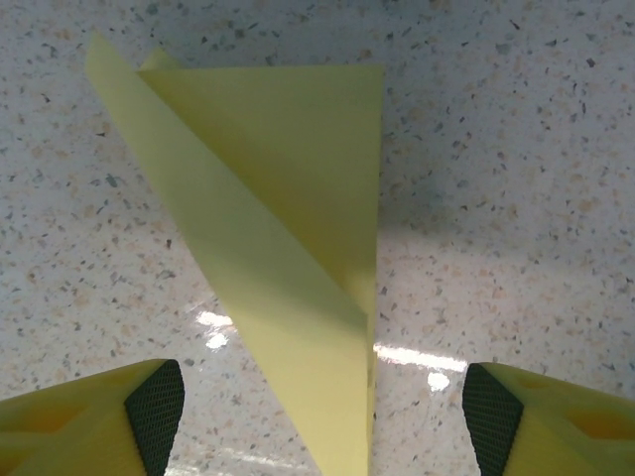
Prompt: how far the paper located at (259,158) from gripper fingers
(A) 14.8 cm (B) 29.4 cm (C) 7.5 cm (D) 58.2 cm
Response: C

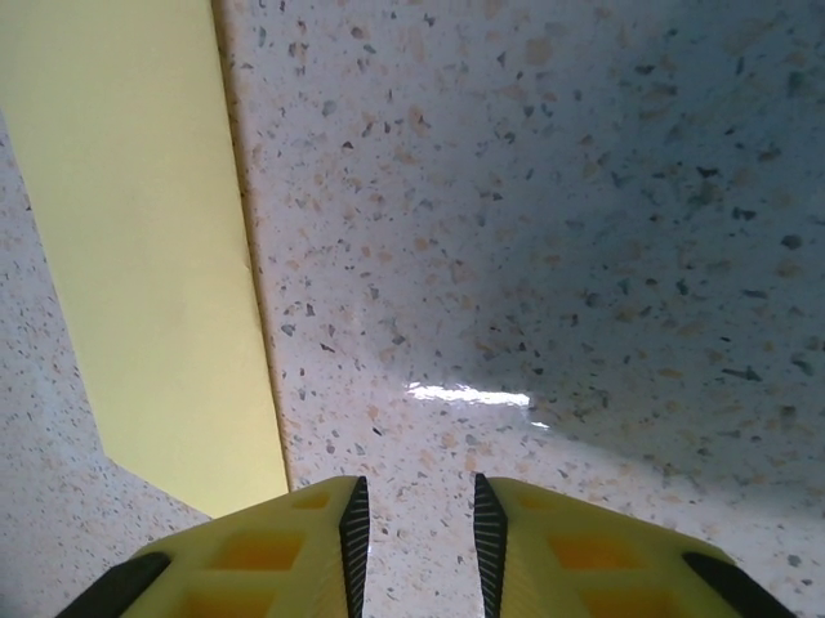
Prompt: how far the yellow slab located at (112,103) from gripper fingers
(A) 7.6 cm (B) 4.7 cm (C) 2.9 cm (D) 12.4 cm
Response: D

